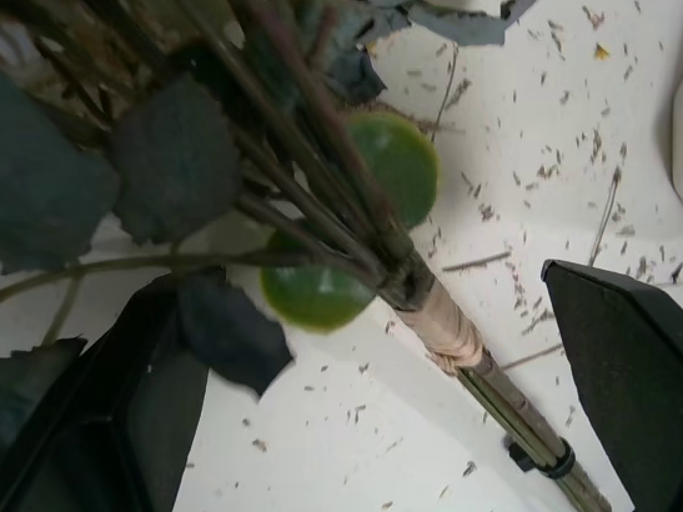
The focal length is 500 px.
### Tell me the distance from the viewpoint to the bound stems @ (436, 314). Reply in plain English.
Roughly 0.110 meters from the viewpoint.

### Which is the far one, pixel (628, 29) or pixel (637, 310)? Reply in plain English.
Pixel (628, 29) is farther.

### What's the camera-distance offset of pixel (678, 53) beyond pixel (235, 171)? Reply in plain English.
Depth difference is 0.081 meters.

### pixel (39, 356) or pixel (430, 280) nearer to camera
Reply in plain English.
I'd say pixel (39, 356).

